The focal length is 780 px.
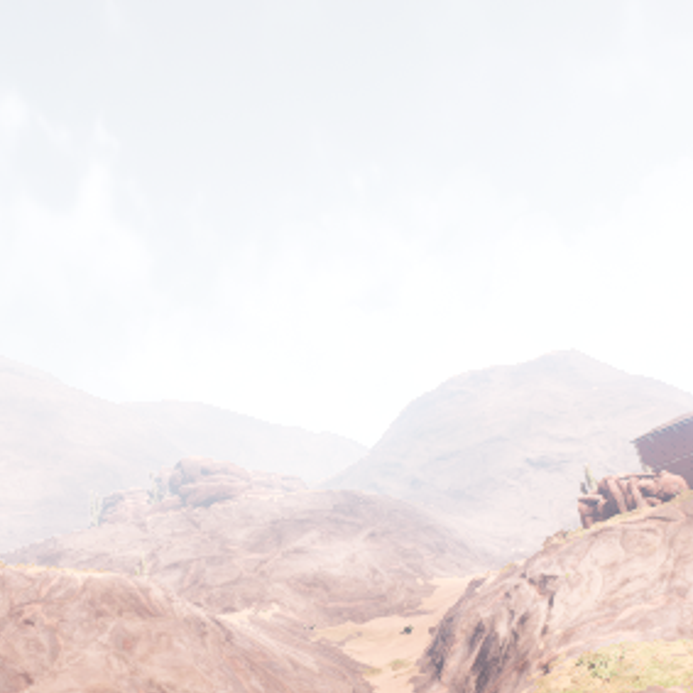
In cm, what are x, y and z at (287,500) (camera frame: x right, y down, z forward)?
(-530, 1414, 6772)

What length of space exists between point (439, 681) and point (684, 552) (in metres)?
12.5

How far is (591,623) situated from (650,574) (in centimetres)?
302

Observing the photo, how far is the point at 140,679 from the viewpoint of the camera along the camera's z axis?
1005 inches

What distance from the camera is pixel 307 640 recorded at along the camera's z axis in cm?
4468

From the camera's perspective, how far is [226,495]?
69424 mm

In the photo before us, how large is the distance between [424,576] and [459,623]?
77.2 ft

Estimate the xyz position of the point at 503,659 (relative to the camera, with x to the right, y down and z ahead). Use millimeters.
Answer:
(6231, 12726, 30185)

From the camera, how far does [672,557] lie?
1163 inches

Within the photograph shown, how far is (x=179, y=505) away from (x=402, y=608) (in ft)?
85.0

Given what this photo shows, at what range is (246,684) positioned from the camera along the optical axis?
27595 mm

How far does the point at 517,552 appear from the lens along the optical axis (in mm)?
69736

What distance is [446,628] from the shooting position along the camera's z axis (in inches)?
1530

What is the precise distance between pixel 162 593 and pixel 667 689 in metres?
19.2

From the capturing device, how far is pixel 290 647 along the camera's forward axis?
37.8m

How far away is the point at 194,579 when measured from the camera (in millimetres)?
58942

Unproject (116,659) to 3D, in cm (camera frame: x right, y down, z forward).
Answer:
(-816, 1122, 2598)
